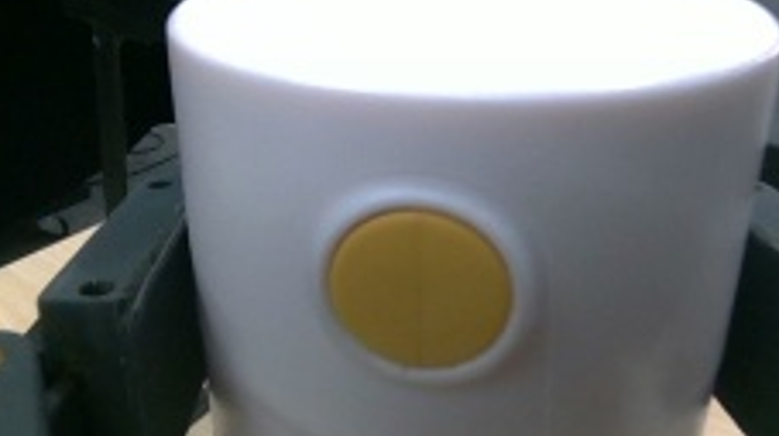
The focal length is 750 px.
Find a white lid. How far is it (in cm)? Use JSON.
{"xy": [461, 183], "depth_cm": 5.7}
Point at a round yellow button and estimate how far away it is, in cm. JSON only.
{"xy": [420, 286], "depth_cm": 6.0}
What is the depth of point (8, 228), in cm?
143.2
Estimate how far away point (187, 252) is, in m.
0.083
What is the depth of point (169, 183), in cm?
9.4
